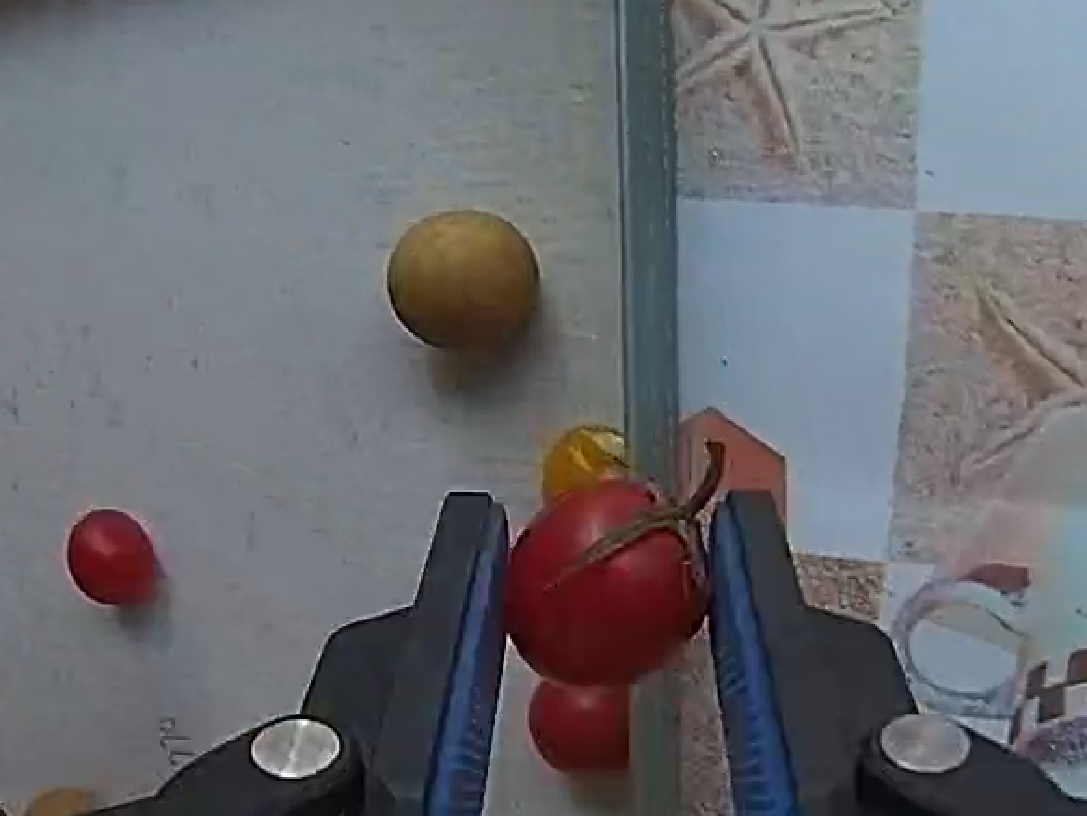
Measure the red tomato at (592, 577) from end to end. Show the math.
Physical size ≈ 2.0 cm
Endpoints: (534, 519), (671, 656)
Size in pixels = √((671 - 534)² + (656 - 519)²) = 194 px
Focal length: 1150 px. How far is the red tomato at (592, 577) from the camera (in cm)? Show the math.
Depth = focal length × physical size / size in pixels = 1150 × 2.0 / 194 = 11.9 cm
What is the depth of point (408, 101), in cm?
23.7
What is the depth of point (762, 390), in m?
0.211
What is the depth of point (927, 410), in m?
0.200
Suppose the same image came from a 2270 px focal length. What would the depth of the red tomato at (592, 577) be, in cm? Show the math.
Depth = focal length × physical size / size in pixels = 2270 × 2.0 / 194 = 23.4 cm
